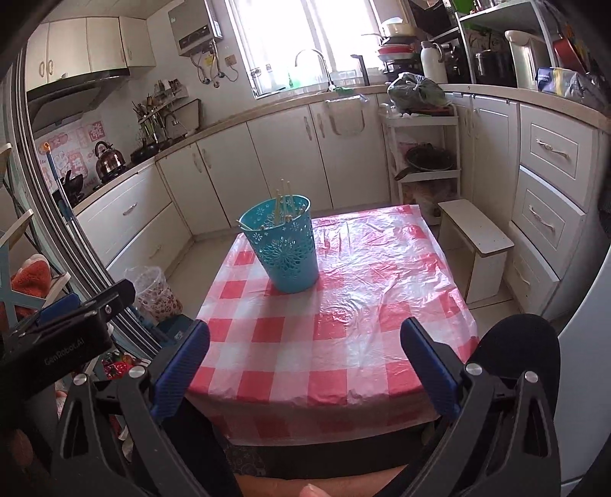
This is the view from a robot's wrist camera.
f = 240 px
The depth of the point at (458, 389) is 6cm.
Between the point at (400, 398) and the point at (328, 158), the one more in the foreground is the point at (400, 398).
The segment joining the point at (282, 179) and the point at (255, 413) has a length of 128cm.
Along the camera's viewing axis, the point at (255, 413) is 31cm out.
The point at (324, 67) lies at roughly 134cm from the camera.
Along the camera's viewing axis, the point at (282, 179) is 137cm out.
The distance between the lens and the point at (129, 116) is 139cm.
Taking depth into account, the point at (129, 116) and the point at (324, 67) are 175cm apart.
